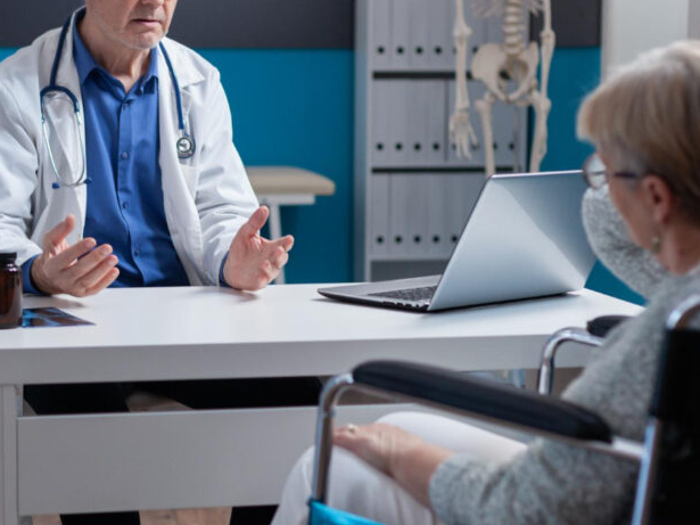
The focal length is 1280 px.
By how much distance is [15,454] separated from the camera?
5.11ft

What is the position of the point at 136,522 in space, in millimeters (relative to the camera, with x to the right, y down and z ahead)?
(-326, 397, 1941)

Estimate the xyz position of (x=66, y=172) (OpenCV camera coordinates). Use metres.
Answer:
(-0.51, -0.16, 2.28)

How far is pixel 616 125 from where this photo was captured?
1.15 metres

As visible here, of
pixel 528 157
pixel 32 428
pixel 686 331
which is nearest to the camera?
pixel 686 331

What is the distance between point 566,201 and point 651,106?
2.16 feet

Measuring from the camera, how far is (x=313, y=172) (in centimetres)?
469

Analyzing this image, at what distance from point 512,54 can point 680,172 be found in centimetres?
281

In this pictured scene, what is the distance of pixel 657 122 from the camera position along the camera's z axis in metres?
1.12

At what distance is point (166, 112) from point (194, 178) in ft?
0.44

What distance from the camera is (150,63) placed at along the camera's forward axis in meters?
2.43

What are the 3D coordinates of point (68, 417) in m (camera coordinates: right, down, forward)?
(-0.35, 0.19, 1.58)

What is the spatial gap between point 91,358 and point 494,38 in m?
3.14

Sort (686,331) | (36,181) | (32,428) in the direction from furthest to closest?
(36,181) > (32,428) > (686,331)

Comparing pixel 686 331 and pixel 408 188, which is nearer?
pixel 686 331

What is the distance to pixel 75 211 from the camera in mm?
2284

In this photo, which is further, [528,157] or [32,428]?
[528,157]

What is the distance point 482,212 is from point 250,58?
10.0 ft

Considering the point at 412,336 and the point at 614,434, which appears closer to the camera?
the point at 614,434

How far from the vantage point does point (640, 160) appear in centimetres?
114

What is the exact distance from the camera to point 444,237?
454 cm

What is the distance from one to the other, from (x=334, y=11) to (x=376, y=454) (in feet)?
11.3

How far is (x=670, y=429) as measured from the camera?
3.45 ft
